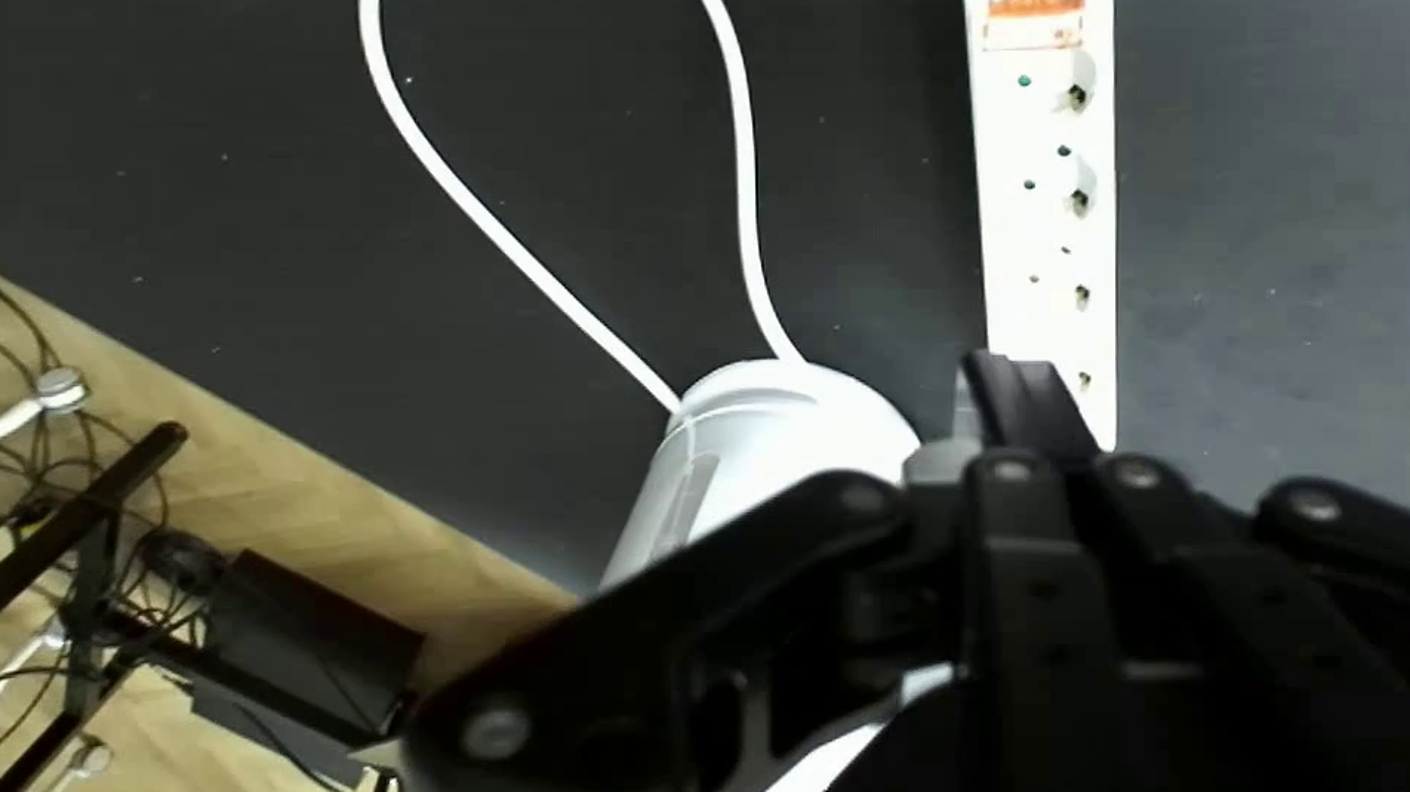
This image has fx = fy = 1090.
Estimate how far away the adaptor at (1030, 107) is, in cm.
38.9
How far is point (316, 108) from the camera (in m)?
0.502
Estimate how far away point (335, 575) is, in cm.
192.0
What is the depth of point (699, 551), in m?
0.110
